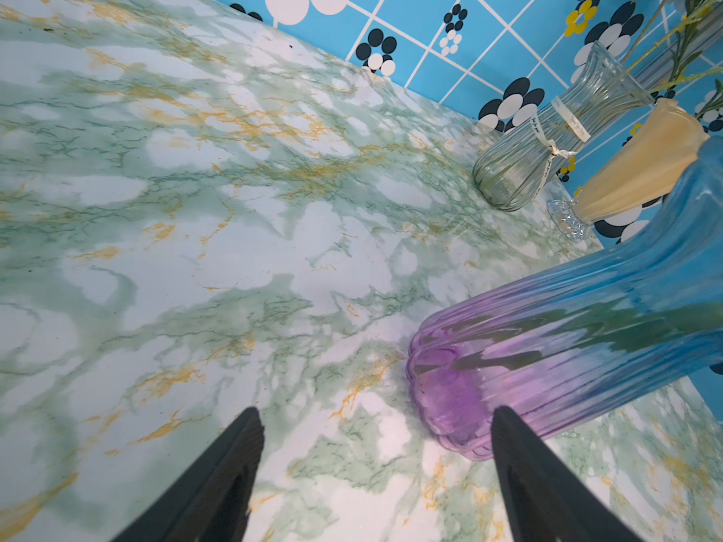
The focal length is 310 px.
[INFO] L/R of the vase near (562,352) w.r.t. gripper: right
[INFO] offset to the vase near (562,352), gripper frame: 99 mm right, 31 mm down, 59 mm forward
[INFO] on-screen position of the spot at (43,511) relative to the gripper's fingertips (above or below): below
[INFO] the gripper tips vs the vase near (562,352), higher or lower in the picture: lower
